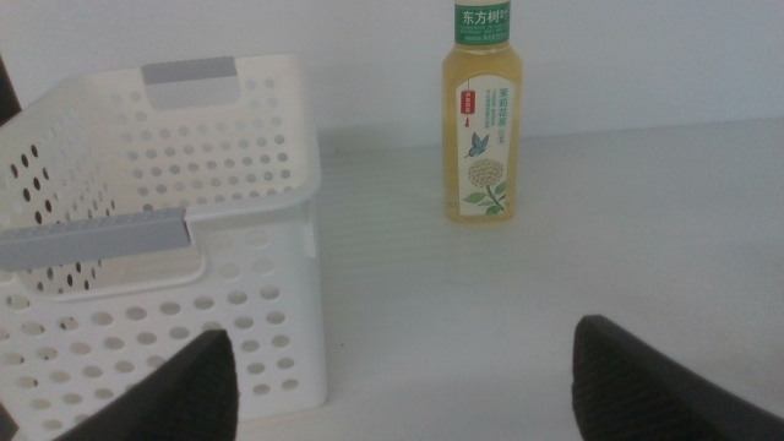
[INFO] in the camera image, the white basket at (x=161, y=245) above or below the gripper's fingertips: above
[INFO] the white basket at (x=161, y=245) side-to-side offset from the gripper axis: 0.094 metres to the left
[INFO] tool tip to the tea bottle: 0.326 metres
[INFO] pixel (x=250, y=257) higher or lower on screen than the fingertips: higher
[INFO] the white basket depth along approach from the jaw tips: 0.098 metres
